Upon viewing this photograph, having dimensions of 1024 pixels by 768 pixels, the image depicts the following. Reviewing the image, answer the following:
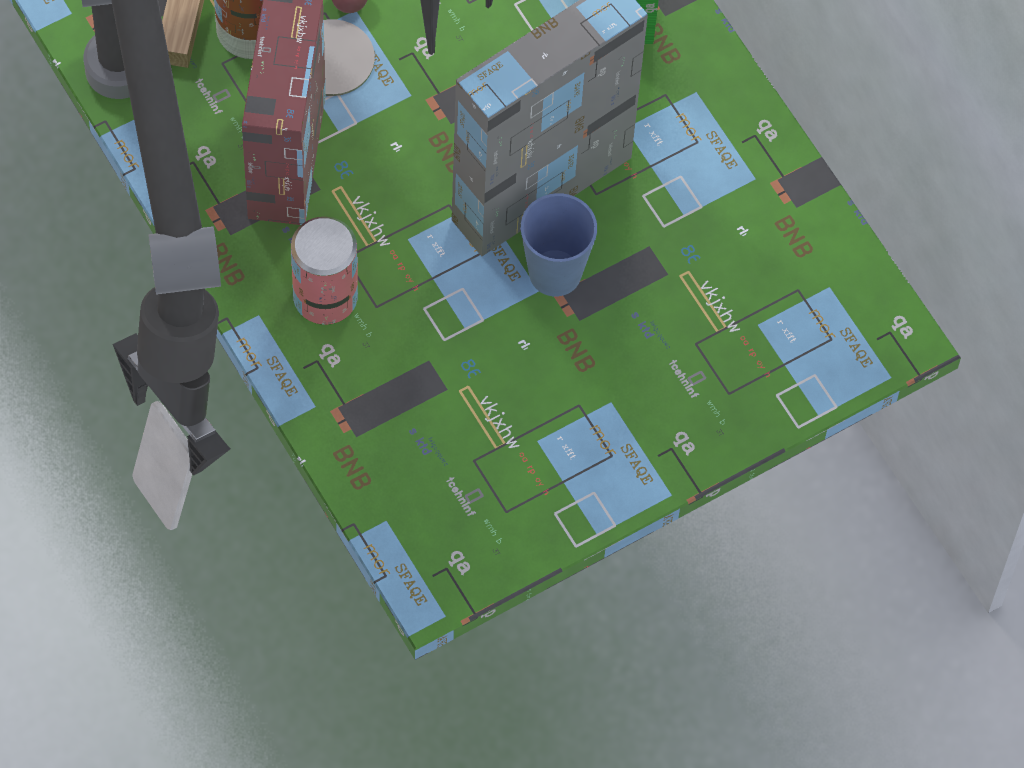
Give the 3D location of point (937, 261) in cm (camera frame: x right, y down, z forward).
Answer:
(47.9, -13.8, 472.1)

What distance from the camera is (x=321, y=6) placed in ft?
13.803

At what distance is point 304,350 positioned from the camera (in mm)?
4273

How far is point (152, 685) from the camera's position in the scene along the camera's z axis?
5074 mm

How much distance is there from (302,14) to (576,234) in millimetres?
361

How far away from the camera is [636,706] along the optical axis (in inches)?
199.97

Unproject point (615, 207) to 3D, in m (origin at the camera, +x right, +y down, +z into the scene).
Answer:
(0.107, -0.183, 4.352)

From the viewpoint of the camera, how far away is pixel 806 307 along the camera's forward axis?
4309 millimetres

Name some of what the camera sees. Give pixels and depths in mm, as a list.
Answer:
- phone [163,465]: 4006 mm
- can [324,270]: 4176 mm

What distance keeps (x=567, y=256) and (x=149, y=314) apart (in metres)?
0.636

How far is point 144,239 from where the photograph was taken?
532.6 centimetres

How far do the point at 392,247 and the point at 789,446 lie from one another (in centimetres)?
46.0

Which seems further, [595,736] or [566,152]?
[595,736]

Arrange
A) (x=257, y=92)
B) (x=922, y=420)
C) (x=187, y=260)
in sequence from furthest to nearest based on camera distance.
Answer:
1. (x=922, y=420)
2. (x=257, y=92)
3. (x=187, y=260)

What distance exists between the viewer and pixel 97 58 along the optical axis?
14.333ft

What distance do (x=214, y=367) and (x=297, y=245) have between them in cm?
108.5

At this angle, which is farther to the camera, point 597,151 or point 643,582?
point 643,582

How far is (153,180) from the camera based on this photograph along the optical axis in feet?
12.380
